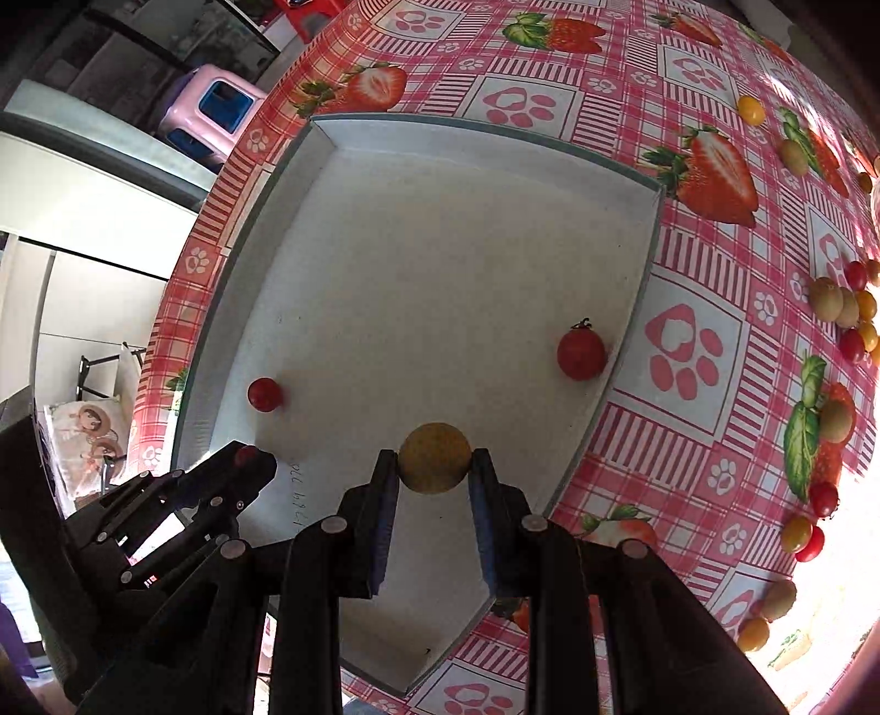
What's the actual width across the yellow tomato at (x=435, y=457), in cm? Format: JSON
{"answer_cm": 2.5}
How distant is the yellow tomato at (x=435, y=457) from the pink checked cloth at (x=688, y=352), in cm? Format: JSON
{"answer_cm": 12.7}
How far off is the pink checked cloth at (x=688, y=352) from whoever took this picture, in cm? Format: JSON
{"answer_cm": 12.6}
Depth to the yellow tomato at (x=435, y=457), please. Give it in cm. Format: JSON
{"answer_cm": 10.9}
